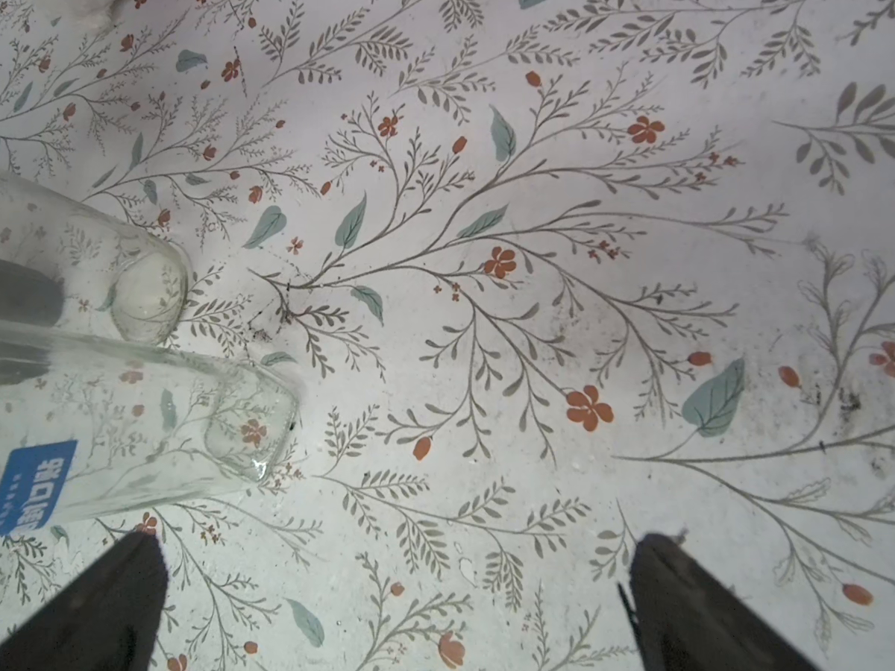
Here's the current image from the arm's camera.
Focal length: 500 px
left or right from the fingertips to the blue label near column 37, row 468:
Left
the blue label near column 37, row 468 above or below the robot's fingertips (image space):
Above
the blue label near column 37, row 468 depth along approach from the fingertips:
5.7 centimetres
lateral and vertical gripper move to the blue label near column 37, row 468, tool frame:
11.9 centimetres to the left, 3.7 centimetres down
